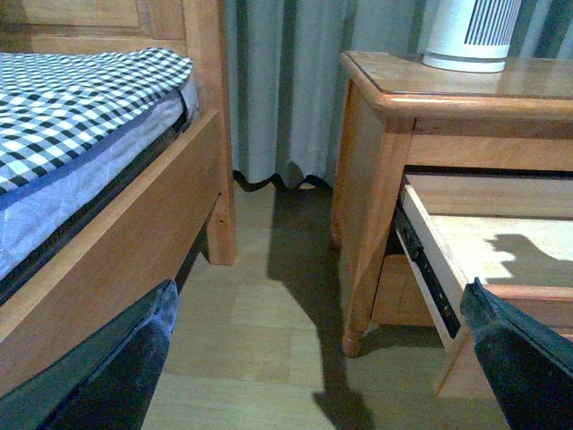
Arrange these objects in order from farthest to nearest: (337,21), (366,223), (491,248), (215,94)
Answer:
(337,21) → (215,94) → (366,223) → (491,248)

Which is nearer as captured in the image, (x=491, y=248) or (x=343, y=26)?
(x=491, y=248)

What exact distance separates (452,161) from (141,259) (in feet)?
1.263

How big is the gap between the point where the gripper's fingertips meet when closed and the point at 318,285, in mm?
741

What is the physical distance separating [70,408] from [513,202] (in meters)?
0.511

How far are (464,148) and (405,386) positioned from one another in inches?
16.22

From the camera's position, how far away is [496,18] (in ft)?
1.676

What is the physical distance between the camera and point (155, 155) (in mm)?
479

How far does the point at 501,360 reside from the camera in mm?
85

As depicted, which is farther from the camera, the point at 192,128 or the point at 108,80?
the point at 192,128

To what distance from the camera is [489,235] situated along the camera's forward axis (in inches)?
16.16

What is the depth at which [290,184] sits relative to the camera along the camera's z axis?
1188 millimetres

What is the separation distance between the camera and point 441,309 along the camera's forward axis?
31.8 centimetres

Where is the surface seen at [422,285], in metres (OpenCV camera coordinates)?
(0.141, 0.068, 0.370)

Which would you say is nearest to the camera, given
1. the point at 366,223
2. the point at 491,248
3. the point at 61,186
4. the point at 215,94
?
the point at 61,186

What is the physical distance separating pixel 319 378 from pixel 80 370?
2.020 ft

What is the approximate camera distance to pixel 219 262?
34.51 inches

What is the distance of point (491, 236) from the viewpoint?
40.9cm

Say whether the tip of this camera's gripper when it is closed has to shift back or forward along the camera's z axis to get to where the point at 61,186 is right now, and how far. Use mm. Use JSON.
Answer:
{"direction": "forward", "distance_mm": 182}

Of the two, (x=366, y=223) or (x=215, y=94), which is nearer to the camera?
(x=366, y=223)

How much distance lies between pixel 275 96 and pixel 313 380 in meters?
0.750

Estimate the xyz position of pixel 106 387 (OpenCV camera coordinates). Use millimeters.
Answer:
(-35, 33, 70)

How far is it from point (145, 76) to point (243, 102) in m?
0.572

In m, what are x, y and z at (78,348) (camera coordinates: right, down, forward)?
(-0.042, 0.026, 0.072)

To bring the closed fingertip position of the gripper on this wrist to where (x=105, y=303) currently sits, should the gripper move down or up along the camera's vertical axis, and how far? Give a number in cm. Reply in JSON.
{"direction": "down", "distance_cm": 5.3}

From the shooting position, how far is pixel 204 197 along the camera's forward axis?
606 mm

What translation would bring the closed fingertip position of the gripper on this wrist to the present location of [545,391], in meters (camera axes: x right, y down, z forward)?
(0.045, 0.014, -0.028)
